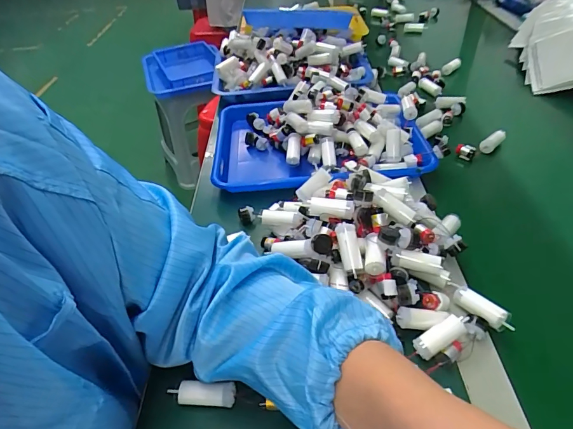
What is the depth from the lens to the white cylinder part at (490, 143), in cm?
62.2
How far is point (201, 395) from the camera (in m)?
0.33
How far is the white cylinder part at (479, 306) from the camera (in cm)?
38.4
